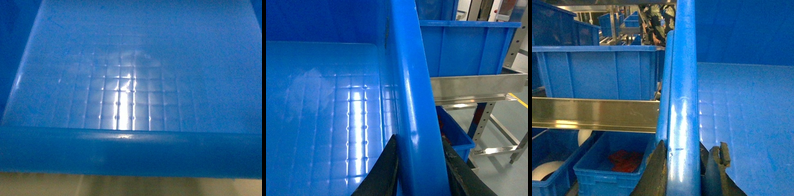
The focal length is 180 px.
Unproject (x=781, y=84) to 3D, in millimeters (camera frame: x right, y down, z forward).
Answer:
(194, -22, 295)

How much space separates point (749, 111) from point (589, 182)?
0.836 metres

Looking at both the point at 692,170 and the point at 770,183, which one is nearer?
the point at 692,170

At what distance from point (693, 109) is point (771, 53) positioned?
0.840 feet

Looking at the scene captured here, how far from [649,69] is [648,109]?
111 millimetres

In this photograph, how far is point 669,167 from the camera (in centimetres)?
7.7

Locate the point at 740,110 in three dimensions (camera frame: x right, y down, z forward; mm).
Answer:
(117, 19, 270)

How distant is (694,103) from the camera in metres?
0.102

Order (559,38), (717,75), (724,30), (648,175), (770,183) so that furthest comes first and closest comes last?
1. (559,38)
2. (717,75)
3. (724,30)
4. (770,183)
5. (648,175)

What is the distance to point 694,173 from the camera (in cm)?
7.6

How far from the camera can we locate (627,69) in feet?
1.684

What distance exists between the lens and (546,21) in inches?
29.48

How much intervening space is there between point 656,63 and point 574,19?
25.40 inches

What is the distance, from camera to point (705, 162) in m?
0.079

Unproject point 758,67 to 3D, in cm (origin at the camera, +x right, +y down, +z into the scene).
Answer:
(16.3, -5.2, 31.1)

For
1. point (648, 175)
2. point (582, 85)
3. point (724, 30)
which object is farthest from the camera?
point (582, 85)

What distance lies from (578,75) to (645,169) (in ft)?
1.716

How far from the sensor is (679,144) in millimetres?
85

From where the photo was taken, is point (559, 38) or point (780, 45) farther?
point (559, 38)

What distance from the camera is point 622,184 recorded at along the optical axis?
809mm

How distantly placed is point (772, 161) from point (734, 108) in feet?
0.284

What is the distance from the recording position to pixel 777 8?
22.1 centimetres
